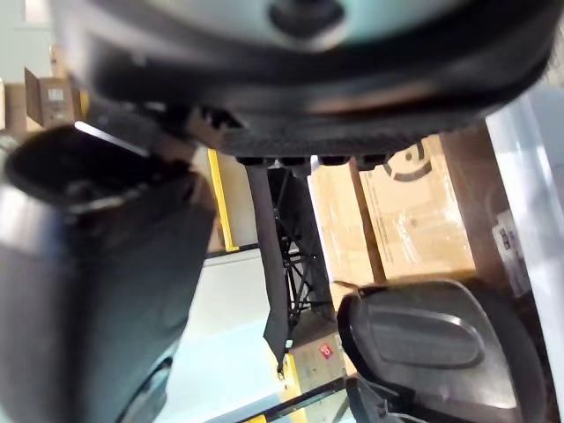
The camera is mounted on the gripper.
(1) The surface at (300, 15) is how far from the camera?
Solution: 0.041 m
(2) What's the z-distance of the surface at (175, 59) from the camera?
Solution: 0.043 m
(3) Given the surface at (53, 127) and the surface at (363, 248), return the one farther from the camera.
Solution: The surface at (363, 248)
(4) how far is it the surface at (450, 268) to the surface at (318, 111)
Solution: 0.308 m
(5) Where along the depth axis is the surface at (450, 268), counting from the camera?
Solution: 0.295 m
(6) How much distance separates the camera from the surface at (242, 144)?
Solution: 0.069 m
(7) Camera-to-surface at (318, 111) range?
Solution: 0.053 m
